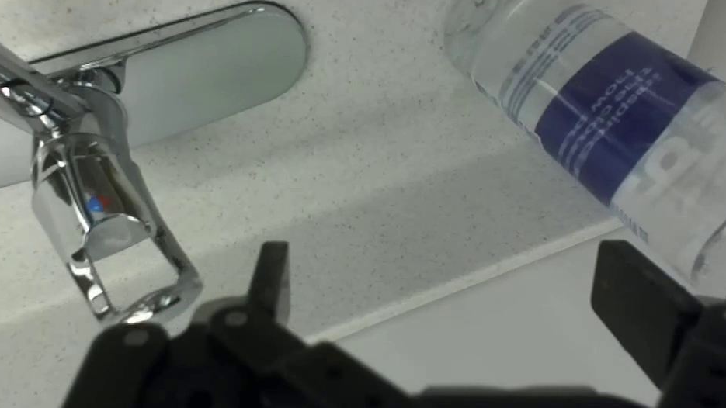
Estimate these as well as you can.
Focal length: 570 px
**Question:** Farther one, point [277, 183] or point [613, 115]?
**Answer:** Point [277, 183]

**Question:** Is point [373, 257] more distant from the camera than 20 cm?
**Answer:** Yes

**Question:** Which is farther away in this picture, point [542, 116] or point [25, 47]?
**Answer:** Point [542, 116]

